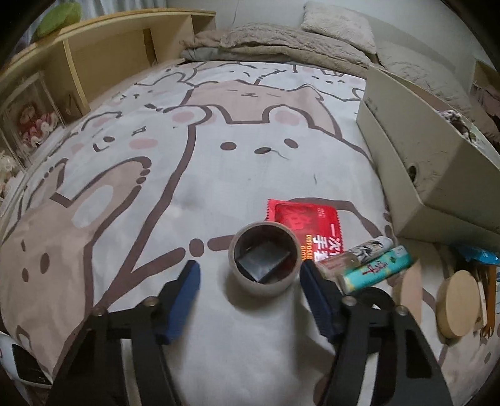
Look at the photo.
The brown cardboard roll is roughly 1.7 in across.
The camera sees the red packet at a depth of 6.1 in.
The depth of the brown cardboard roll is 4.5 in.
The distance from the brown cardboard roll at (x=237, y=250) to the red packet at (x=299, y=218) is 2.6 in.
